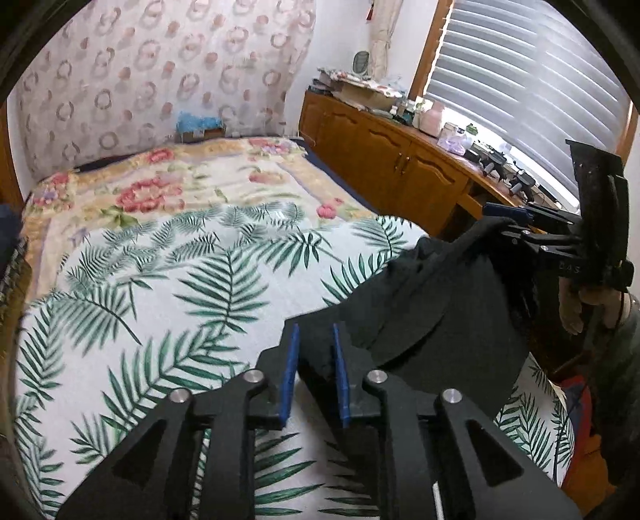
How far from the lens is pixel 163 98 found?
111.7 cm

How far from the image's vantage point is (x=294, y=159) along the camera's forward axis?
107.0 centimetres

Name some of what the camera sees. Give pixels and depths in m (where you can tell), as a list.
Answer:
- black garment (436, 319)
- palm-leaf sheet (159, 289): 0.180 m

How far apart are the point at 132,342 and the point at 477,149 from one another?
163.1cm

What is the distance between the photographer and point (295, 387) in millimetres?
151

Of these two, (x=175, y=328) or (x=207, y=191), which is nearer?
(x=175, y=328)

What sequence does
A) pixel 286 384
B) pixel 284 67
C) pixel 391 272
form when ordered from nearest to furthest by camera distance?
pixel 286 384
pixel 391 272
pixel 284 67

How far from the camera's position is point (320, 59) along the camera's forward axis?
1.477 metres

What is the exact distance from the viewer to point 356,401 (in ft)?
0.228

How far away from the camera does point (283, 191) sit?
0.847 metres

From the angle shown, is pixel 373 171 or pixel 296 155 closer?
pixel 296 155

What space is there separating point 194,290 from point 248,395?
0.483 feet

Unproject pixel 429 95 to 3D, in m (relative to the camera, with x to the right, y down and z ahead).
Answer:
(0.799, -1.221, 1.311)

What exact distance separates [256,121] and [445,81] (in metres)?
1.441

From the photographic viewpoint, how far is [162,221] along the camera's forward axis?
596mm

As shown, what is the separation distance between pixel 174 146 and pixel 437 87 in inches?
67.10

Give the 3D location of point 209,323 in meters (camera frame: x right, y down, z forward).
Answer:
(-0.084, 0.044, 0.174)

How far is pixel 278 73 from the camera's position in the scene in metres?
1.402
